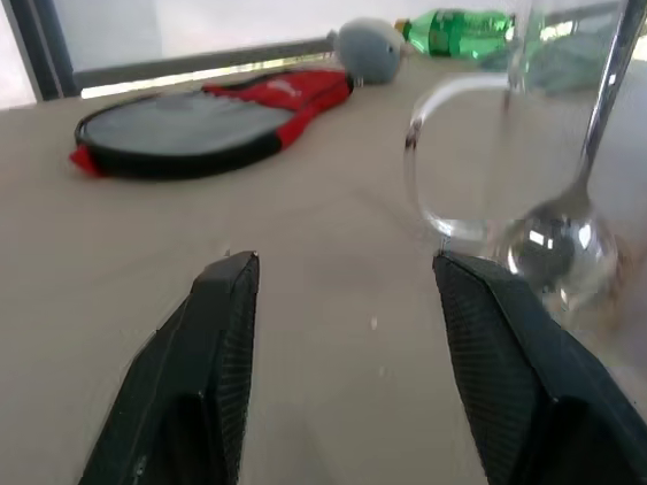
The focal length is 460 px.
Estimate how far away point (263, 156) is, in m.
0.350
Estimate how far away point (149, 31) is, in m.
0.707
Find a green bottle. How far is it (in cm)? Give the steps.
Location: (453, 33)
Opposite edges: (454, 10), (454, 56)
Apparent size = 56 - 10 = 46 px
Real size: about 6.0 cm
Depth = focal length * real size / apparent size = 460 * 6.0 / 46 = 60.0 cm
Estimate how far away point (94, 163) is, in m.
0.336
